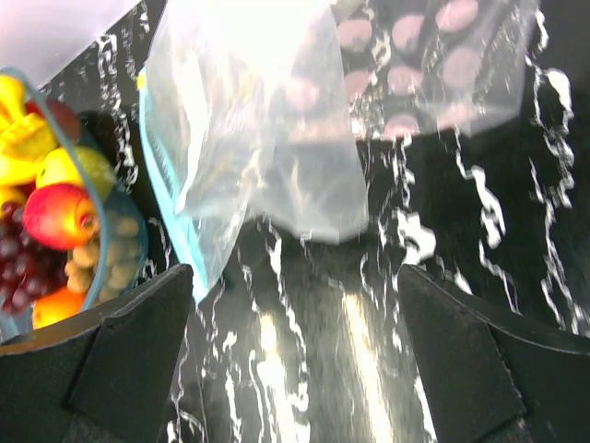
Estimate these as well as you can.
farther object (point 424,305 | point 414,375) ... point 414,375
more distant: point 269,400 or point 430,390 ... point 269,400
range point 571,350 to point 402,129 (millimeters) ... 233
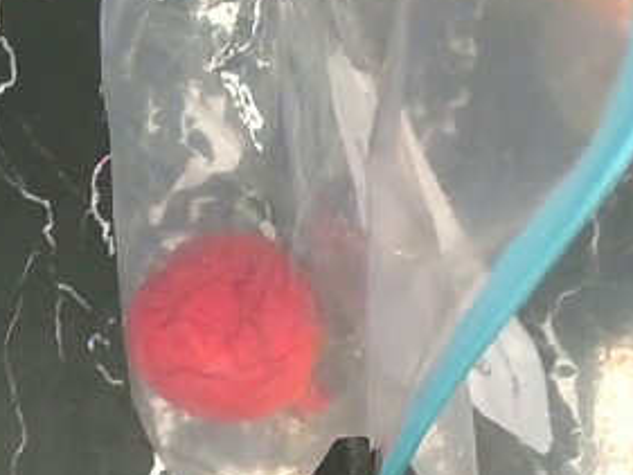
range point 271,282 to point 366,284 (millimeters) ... 37
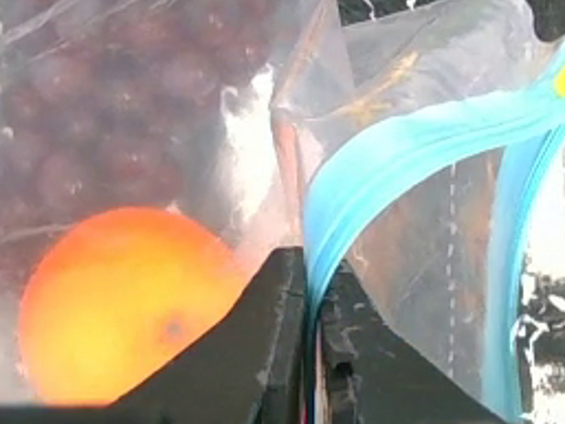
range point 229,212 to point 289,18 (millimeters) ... 87
